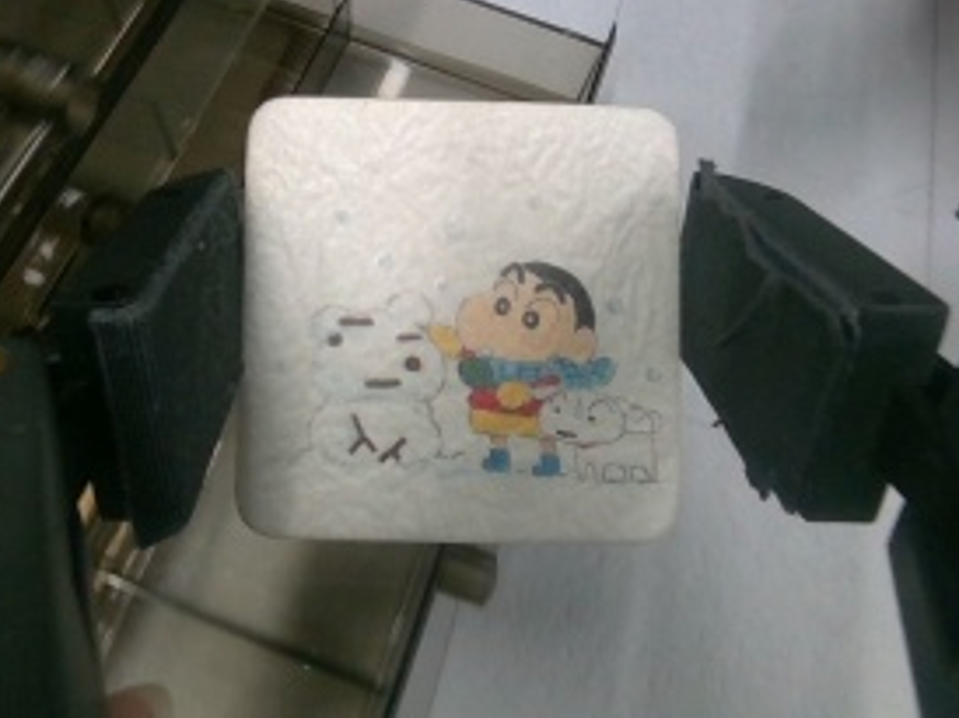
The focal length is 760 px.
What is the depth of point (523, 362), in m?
0.090
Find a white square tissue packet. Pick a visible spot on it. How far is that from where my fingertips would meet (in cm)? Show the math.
Where the fingertips would meet: pixel (443, 265), depth ≈ 10.8 cm
White square tissue packet: pixel (453, 208), depth ≈ 9.2 cm
Ahead = object depth − fingertip depth = 9.2 − 10.8 = -1.6 cm
Right of the fingertips ≈ 0.1 cm
Down from the fingertips ≈ -0.6 cm
Total distance = √(ahead² + right² + down²) = √((-1.6)² + 0.1² + (-0.6)²) = 1.7 cm
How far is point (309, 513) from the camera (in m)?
0.089
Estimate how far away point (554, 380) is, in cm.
9.0
